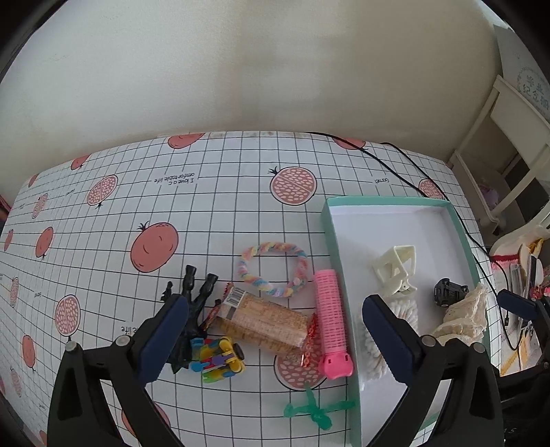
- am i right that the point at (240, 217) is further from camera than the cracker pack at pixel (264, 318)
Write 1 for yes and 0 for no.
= 1
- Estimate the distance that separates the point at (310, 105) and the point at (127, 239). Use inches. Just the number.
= 15.6
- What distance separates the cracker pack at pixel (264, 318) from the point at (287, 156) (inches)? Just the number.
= 9.4
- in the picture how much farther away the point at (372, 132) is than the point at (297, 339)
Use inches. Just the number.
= 9.1
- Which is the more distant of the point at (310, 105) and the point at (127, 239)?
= point at (310, 105)
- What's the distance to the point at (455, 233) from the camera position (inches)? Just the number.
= 9.6
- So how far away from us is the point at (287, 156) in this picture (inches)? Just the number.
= 12.2
